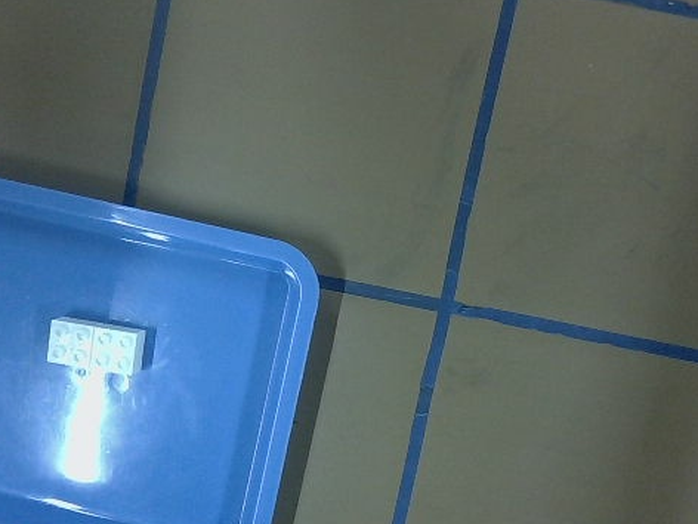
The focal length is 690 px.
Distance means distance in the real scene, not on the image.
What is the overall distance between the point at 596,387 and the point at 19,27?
1.640 ft

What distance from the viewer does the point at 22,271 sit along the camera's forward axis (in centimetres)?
52.5

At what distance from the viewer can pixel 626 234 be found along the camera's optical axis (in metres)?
0.496

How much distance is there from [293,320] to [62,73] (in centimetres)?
24.8

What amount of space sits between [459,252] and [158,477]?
0.942 ft

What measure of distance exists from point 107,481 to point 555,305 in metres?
0.368

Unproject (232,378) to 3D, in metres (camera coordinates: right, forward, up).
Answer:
(-0.088, 0.519, -0.088)

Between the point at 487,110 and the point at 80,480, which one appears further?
the point at 80,480

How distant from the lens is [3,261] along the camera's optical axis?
525 millimetres

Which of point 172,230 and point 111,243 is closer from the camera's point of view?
point 172,230

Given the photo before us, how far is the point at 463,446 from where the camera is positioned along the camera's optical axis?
0.512 metres

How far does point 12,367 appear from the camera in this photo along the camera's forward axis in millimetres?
530

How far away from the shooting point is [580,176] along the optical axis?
0.496m

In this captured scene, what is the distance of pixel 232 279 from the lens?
1.690 ft

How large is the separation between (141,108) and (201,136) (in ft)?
0.160

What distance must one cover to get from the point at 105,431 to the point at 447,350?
0.269 m

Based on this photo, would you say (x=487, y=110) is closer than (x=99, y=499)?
Yes

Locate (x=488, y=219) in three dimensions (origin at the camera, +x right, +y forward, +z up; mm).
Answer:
(102, 502, 31)

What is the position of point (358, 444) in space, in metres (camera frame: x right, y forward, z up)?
(0.007, 0.517, -0.139)

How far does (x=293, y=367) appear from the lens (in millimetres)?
487

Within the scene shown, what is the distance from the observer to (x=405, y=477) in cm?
51.6
